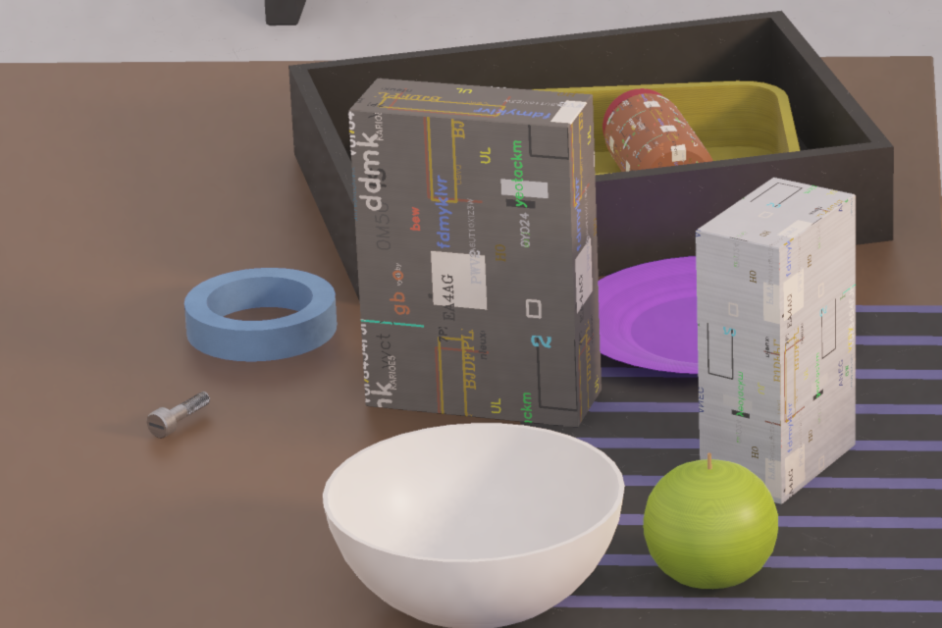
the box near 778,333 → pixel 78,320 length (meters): 0.60
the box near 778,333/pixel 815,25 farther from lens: pixel 815,25
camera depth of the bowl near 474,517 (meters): 2.47
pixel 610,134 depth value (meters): 2.99
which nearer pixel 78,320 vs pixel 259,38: pixel 78,320
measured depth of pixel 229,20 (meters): 5.37
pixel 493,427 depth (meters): 2.47
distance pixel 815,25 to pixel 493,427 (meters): 2.87
